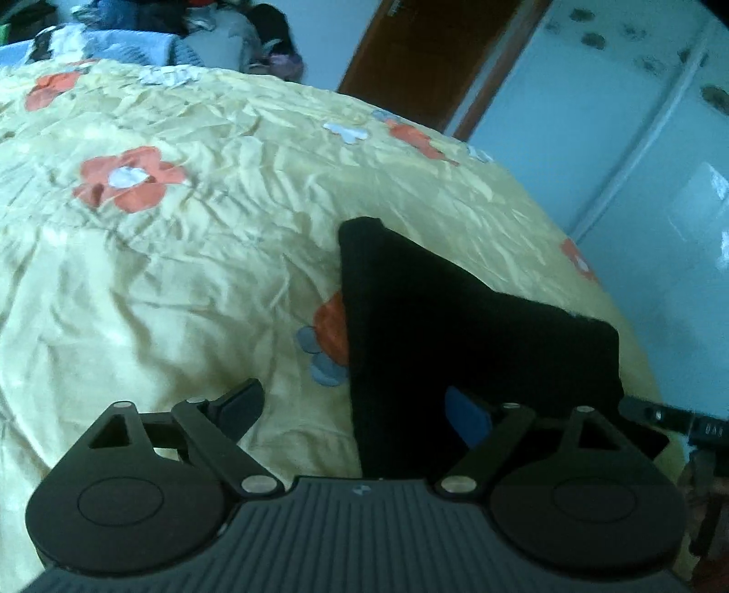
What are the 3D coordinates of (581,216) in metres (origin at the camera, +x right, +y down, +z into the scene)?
(0.613, -0.249, 0.782)

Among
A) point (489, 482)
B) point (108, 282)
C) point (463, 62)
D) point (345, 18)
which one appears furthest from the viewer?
point (463, 62)

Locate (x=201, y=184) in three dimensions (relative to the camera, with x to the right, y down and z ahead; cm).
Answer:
(-11.8, -8.9, 22.0)

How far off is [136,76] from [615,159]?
1070 mm

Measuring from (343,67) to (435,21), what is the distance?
72.7 centimetres

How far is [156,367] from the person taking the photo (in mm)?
129

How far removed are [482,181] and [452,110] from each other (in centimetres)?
221.8

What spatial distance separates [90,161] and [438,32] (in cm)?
242.4

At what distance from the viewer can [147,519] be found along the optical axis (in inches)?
1.71

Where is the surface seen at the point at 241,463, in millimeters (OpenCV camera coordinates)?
(-27, 35, 66)

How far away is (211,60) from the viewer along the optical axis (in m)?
1.197

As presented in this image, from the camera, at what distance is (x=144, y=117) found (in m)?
0.255

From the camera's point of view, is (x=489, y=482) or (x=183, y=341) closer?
(x=489, y=482)

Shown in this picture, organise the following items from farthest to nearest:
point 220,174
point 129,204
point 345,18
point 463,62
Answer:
point 463,62 > point 345,18 > point 220,174 > point 129,204

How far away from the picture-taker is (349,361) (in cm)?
17.4

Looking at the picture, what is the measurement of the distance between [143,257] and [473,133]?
1.470 metres

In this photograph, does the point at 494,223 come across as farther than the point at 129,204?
Yes

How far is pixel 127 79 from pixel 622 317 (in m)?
0.797

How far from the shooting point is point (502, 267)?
1.039 feet

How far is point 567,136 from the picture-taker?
2.718ft

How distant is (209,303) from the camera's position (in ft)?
0.538

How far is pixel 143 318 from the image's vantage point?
0.460 feet

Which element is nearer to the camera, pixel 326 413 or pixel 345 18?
pixel 326 413
